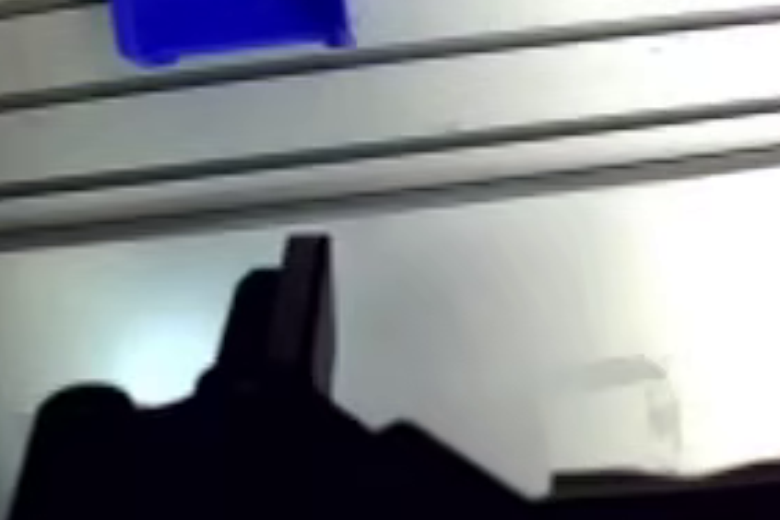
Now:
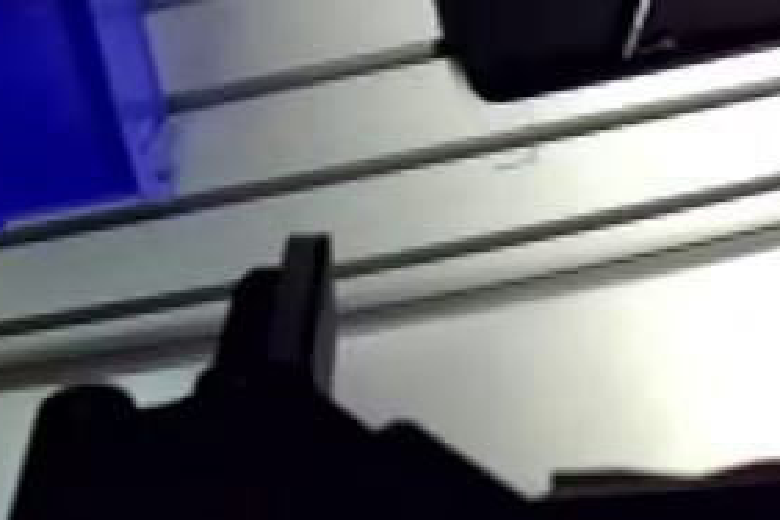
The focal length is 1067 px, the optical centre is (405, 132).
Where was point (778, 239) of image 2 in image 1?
out of view
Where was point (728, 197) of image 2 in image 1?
out of view
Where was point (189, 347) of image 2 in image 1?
[329, 205]
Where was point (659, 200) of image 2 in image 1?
out of view
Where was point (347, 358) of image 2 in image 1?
[488, 223]
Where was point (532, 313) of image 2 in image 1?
[665, 193]
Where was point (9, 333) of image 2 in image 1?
[146, 181]
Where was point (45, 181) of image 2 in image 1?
[224, 20]
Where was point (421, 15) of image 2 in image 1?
out of view
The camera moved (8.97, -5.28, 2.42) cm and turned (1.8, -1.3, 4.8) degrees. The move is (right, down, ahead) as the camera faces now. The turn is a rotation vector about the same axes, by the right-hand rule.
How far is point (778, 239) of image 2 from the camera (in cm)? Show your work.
In image 1: out of view, so can't triangulate
Depth ~ 51.5 cm
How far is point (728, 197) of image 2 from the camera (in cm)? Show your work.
In image 1: out of view, so can't triangulate
Depth ~ 51.4 cm
